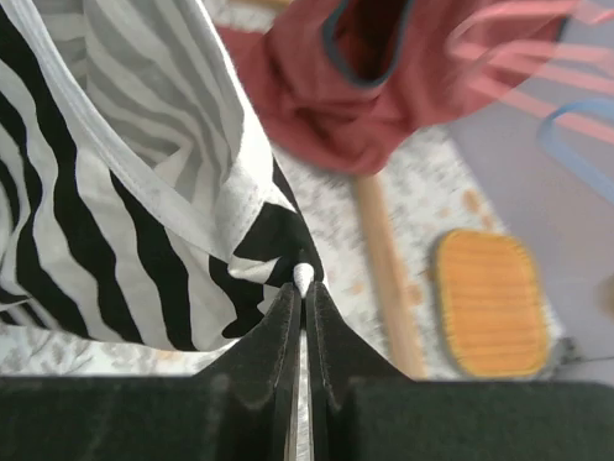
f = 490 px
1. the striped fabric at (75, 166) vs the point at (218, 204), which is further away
The striped fabric at (75, 166)
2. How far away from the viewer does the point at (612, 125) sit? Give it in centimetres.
About 61 cm
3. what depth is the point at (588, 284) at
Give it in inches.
About 28 in
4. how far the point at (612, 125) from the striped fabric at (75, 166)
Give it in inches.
About 25 in
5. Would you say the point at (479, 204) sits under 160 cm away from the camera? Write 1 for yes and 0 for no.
1
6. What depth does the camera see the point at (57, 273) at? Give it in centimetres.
About 22 cm
